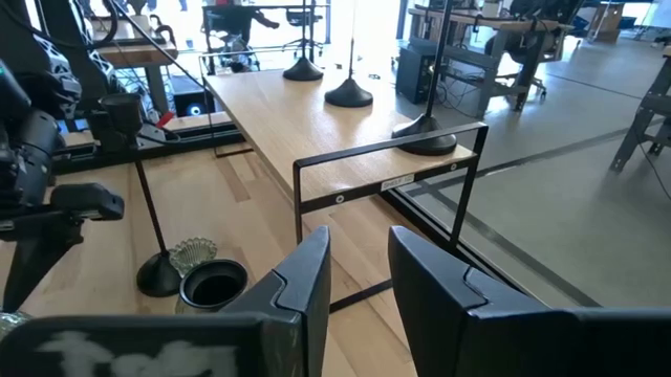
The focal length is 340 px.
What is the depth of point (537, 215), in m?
1.950
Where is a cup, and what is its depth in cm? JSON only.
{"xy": [213, 284], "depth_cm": 17.8}
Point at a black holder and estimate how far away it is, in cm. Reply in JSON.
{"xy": [434, 147], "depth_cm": 33.5}
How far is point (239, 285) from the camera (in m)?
0.174
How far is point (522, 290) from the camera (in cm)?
36.2
